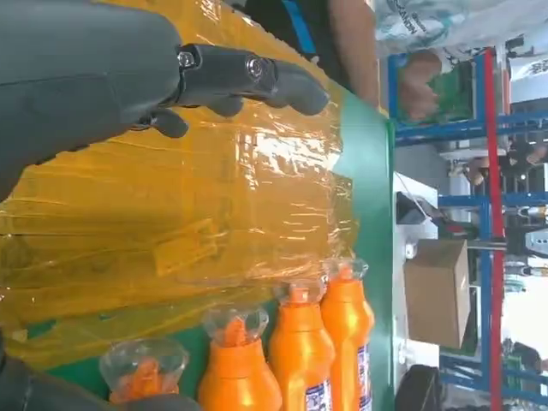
### How far apart are the spot at (238,43) and the spot at (0,267) in real space, point to point, in meters? Roughly is fine. Answer in JSON.
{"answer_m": 0.31}

### Quick one: depth of the spot at (241,42), in meters? Roughly is fine. Answer in JSON.
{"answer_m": 0.40}

### Estimate how far from the lens the spot at (238,43) is. [meters] Roughly is fine. Answer in JSON.
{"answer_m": 0.39}

